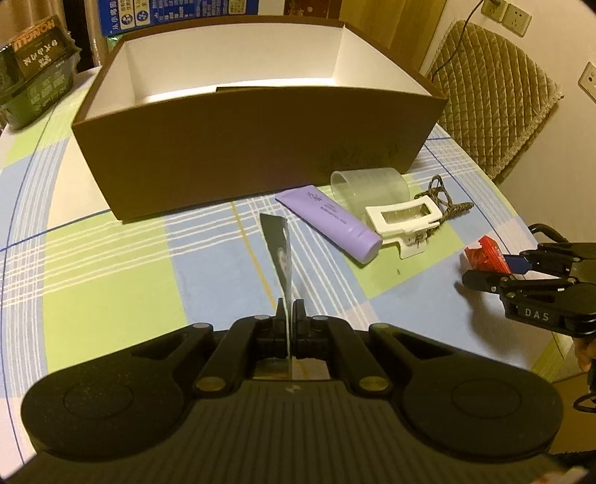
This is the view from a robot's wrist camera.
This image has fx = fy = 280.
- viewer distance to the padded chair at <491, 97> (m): 0.58
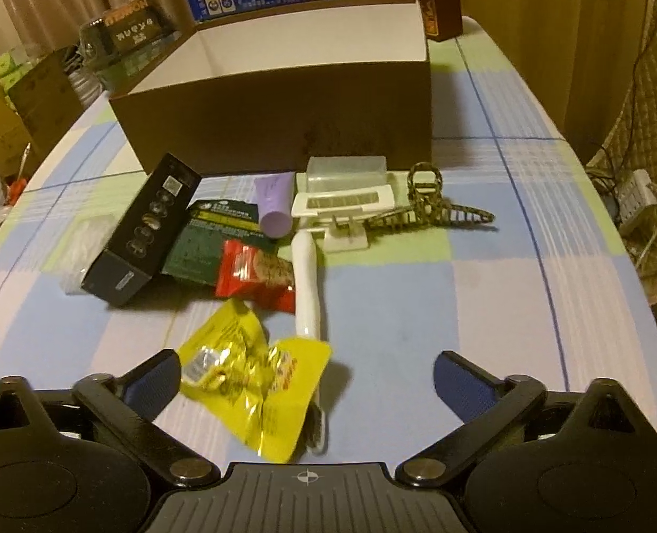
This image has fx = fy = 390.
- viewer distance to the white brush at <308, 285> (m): 0.28
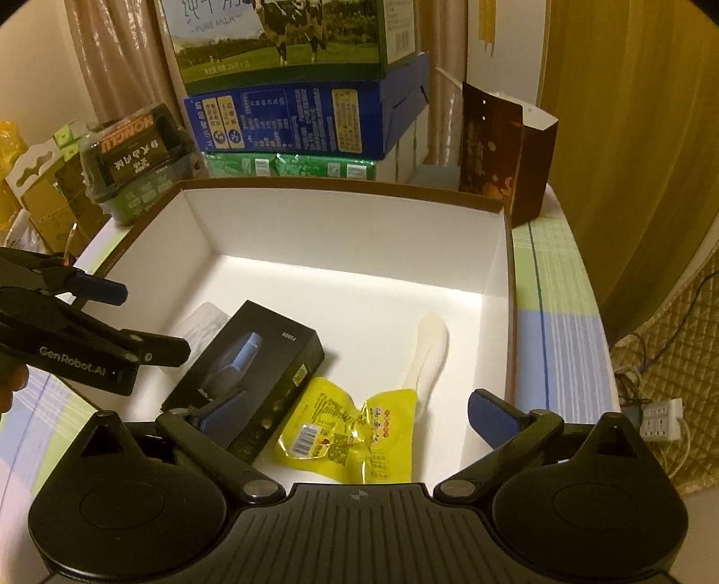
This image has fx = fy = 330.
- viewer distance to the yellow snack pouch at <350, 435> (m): 0.24
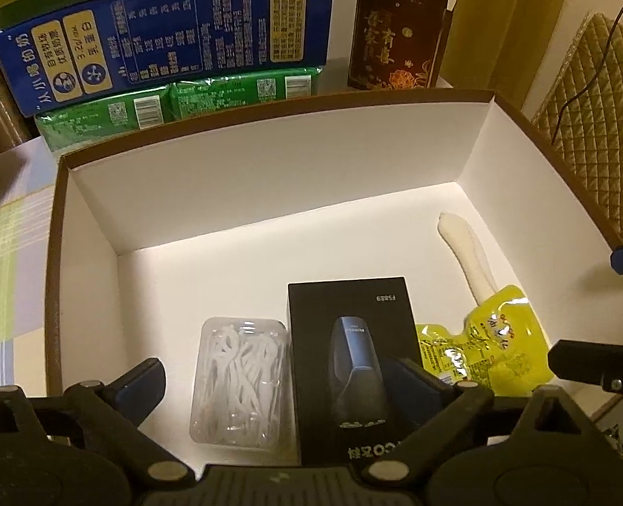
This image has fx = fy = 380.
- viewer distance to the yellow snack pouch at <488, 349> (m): 0.25
